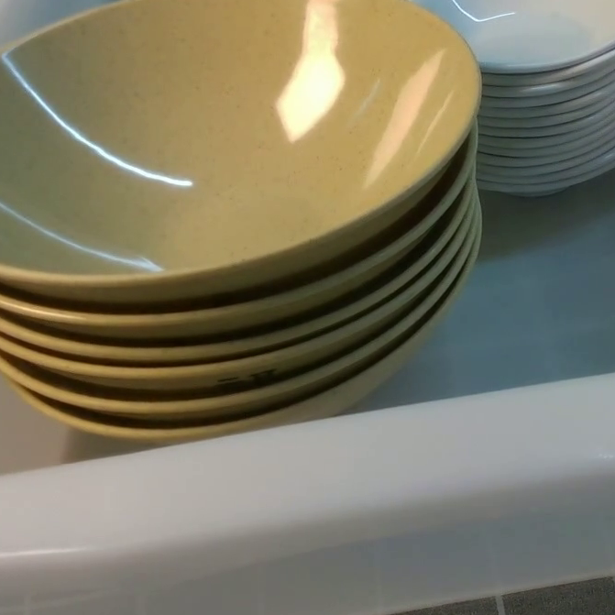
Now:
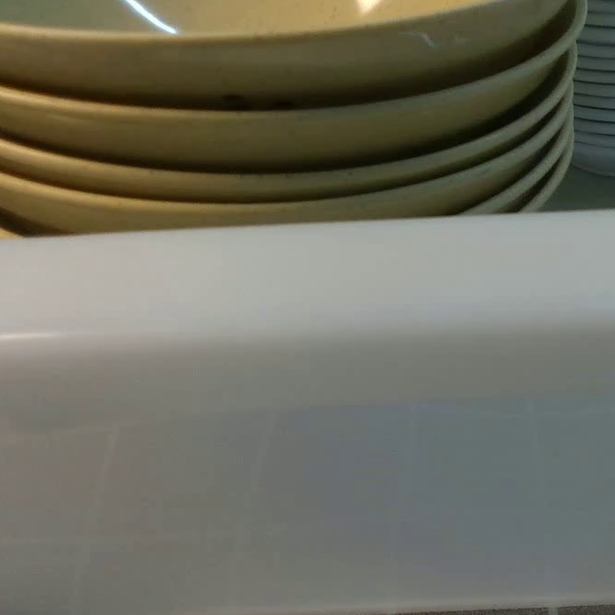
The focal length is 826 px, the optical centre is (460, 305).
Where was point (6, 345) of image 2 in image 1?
[123, 546]
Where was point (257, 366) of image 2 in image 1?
[278, 536]
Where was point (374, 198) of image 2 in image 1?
[332, 337]
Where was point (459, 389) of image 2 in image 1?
[405, 529]
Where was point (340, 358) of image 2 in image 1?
[329, 525]
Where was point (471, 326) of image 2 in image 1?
[406, 497]
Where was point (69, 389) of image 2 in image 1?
[164, 564]
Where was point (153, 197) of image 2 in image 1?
[171, 364]
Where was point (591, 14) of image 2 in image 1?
[490, 87]
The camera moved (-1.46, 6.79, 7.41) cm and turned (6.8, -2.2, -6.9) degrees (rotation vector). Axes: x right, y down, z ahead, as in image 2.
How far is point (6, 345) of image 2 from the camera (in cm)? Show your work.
Same point in image 1: (123, 546)
Lens distortion: small
Corrected for the turn = (123, 546) rotated by (-6.8, 2.2, 6.9) degrees = (114, 609)
Disparity in y = 609 - 345 = 264 px
Pixels from centre = 609 - 305 = 304 px
Depth = (focal length · move down - pixels from centre · move ahead) / disparity = (826 · 6.79 - 304 · 7.41) / 264 = (5608.54 - 2252.64) / 264 = 3355.9 / 264 = 12.7 cm
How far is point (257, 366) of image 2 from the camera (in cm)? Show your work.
Same point in image 1: (278, 536)
Lens distortion: small
Corrected for the turn = (278, 536) rotated by (-6.8, 2.2, 6.9) degrees = (271, 620)
Disparity in y = 620 - 366 = 254 px
Pixels from centre = 620 - 305 = 315 px
Depth = (focal length · move down - pixels from centre · move ahead) / disparity = (826 · 6.79 - 315 · 7.41) / 254 = (5608.54 - 2334.15) / 254 = 3274.39 / 254 = 12.9 cm
